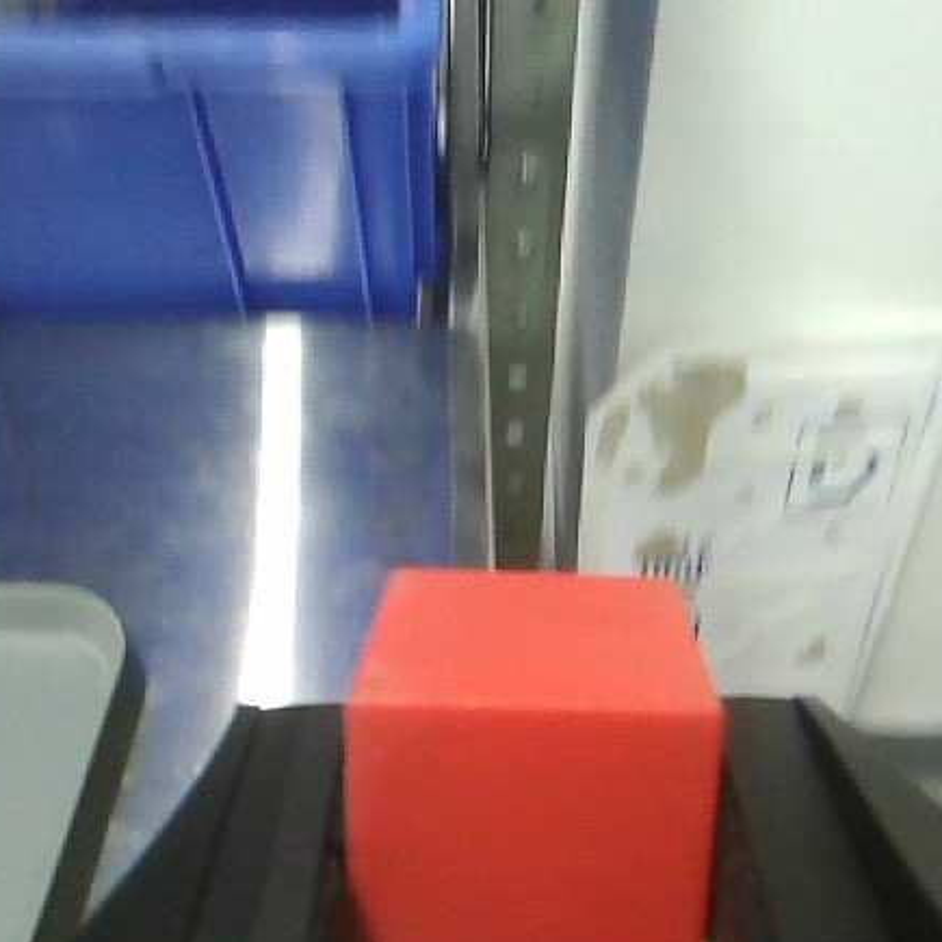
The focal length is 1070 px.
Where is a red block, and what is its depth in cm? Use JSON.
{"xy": [538, 720], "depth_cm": 10.0}
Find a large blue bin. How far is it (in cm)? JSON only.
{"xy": [105, 157], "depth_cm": 46.9}
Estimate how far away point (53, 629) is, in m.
0.373
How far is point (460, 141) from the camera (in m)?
0.630
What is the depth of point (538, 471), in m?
0.792
